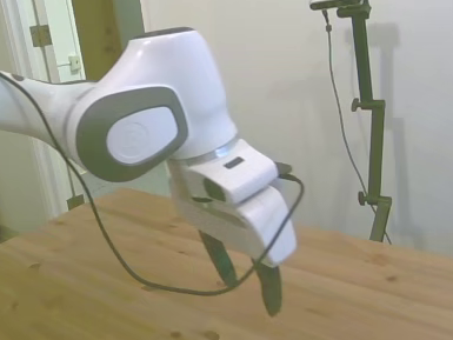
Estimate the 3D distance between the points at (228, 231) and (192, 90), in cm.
17.0
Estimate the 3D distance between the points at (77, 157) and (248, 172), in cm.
17.1
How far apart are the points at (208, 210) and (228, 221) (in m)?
0.04
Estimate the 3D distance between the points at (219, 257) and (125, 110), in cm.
28.3
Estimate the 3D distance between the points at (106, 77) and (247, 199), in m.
0.19
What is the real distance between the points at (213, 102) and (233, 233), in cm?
14.9
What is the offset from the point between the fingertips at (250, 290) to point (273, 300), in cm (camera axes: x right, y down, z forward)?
2.2, -0.2, -4.3
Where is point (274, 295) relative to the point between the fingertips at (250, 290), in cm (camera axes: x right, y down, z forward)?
2.4, -0.8, -4.4
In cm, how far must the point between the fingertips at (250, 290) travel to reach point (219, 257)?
5.7
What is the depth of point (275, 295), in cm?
55.5
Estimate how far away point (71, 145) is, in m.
0.45
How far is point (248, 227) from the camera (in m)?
0.48
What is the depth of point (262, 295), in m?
0.55
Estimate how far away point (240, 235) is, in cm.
50.9
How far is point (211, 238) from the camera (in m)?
0.61
